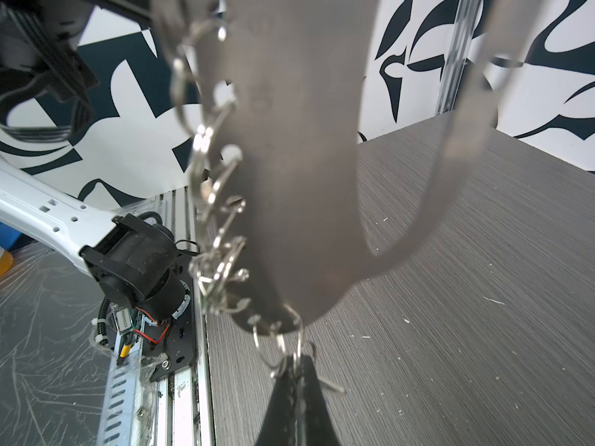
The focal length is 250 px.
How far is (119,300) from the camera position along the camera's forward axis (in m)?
0.293

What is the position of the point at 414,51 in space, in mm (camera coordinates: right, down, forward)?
(288, -395, 619)

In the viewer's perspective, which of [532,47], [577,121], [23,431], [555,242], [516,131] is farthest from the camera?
[516,131]

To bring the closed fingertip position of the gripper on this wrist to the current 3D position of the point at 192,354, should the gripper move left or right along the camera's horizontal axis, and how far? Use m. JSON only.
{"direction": "left", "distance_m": 0.137}

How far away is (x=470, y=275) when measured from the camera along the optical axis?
0.355 metres

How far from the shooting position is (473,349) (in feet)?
0.959

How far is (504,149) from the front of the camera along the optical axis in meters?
0.542

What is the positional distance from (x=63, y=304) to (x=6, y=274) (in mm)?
192

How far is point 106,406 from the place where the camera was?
11.90 inches

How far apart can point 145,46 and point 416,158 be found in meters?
0.571

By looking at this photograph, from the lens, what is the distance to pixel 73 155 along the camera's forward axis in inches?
19.89

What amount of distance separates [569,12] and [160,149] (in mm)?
817

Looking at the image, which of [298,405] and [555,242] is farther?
[555,242]

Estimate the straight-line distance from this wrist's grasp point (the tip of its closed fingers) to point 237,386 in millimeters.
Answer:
259

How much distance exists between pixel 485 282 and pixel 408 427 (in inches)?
8.24

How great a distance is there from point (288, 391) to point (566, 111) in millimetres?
717

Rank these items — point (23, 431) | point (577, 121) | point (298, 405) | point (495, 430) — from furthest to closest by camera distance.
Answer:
1. point (577, 121)
2. point (23, 431)
3. point (495, 430)
4. point (298, 405)

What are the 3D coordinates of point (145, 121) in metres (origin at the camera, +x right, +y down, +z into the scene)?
(-0.313, -0.196, 0.515)

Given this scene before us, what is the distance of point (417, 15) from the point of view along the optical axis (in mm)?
573

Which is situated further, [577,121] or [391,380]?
[577,121]

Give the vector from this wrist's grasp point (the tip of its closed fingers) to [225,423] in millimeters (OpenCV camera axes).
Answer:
(-79, 161, 185)

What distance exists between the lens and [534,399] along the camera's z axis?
0.255 meters

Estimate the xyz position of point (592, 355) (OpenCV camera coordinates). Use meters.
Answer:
(0.321, 0.135, 0.273)

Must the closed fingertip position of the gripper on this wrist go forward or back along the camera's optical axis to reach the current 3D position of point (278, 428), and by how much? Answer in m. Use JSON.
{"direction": "back", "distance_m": 0.031}

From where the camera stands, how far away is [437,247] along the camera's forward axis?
0.394 meters

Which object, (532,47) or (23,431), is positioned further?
(532,47)

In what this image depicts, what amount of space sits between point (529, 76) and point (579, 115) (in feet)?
0.400
